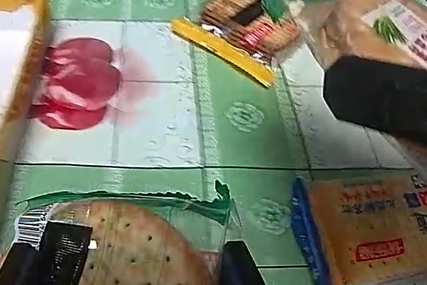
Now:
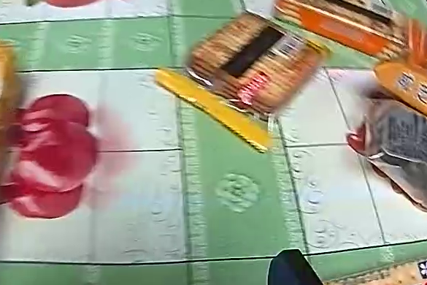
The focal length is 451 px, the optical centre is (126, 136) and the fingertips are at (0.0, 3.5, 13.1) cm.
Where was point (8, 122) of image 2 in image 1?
[40, 55]
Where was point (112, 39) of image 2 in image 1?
out of view
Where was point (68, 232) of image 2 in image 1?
[93, 142]
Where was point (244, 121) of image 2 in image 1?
[250, 62]
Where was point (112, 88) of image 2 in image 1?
[132, 35]
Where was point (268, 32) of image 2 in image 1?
out of view
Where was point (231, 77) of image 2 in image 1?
[238, 25]
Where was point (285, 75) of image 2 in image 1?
[286, 27]
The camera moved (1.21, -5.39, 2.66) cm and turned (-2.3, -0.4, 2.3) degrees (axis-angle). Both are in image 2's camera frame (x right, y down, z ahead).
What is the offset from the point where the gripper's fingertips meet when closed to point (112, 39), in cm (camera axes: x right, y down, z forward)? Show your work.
In image 1: out of view, so can't triangulate
Depth: about 31.3 cm
Right of the camera: about -1.0 cm
Down from the camera: about -6.9 cm
From the fingertips = (right, down, depth) - fingertips = (-1.0, -6.9, 31.3) - (0.0, 3.5, 13.1) = (-1.0, -10.4, 18.2) cm
If I closed now, would that point be between the fingertips? no
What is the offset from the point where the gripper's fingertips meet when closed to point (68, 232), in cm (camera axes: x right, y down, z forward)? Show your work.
In image 1: (93, 142)
Lens distortion: small
With the camera's turn undone = (93, 142) rotated by (2.3, 0.4, -2.3) degrees = (96, 125)
Disparity in y = 125 - 232 = -107 px
Pixels from centre = 125 - 136 = -11 px
Depth = (focal length * move down - pixels from centre * move ahead) / disparity = (451 * (-5.39) - (-11) * 2.66) / (-107) = (-2430.89 - (-29.26)) / (-107) = -2401.63 / (-107) = 22.4 cm
Right of the camera = (x - centre x) * depth / focal length = (68 - 126) * 22.4 / 451 = -2.9 cm
Down from the camera = (y - centre y) * depth / focal length = (232 - 136) * 22.4 / 451 = 4.8 cm
From the fingertips = (right, down, depth) - fingertips = (-2.9, 4.8, 22.4) - (0.0, 3.5, 13.1) = (-2.9, 1.3, 9.3) cm
If I closed now, would that point be between the fingertips? no
